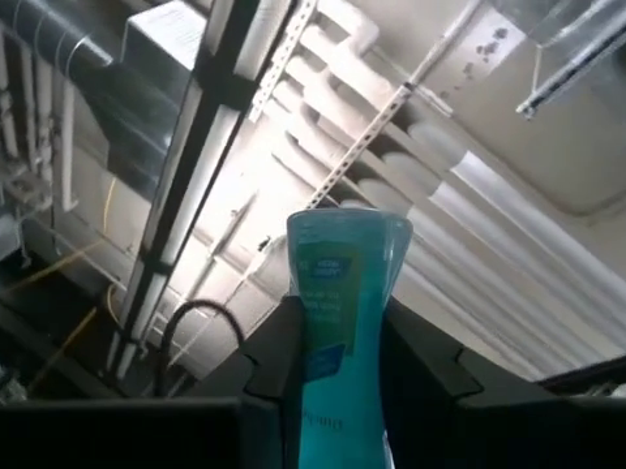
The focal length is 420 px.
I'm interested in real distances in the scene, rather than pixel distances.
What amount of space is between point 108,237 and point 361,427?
394.1cm

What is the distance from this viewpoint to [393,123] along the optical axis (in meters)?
1.509

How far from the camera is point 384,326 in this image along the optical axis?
3.62 inches

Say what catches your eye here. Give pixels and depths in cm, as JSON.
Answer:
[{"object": "blue tube", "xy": [341, 313], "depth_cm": 9.3}]

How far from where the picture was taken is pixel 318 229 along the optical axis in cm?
9.9

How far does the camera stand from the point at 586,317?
166.0 cm

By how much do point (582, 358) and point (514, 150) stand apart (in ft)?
3.067

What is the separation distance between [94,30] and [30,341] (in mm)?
3538

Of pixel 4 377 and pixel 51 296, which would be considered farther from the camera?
pixel 51 296

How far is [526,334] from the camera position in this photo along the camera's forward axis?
182.8cm

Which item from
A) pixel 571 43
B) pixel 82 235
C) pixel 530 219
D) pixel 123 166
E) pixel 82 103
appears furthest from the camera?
pixel 82 235

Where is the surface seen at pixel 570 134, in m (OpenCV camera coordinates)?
(1.059, -0.410, 1.757)

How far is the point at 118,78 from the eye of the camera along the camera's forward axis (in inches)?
73.03

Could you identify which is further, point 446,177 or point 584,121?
point 584,121

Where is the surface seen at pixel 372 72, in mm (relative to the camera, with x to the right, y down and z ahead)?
(205, -562, 1471)

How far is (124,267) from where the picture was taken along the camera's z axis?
3807 mm

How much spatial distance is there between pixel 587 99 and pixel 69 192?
352.6 centimetres

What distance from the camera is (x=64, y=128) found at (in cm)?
290.8
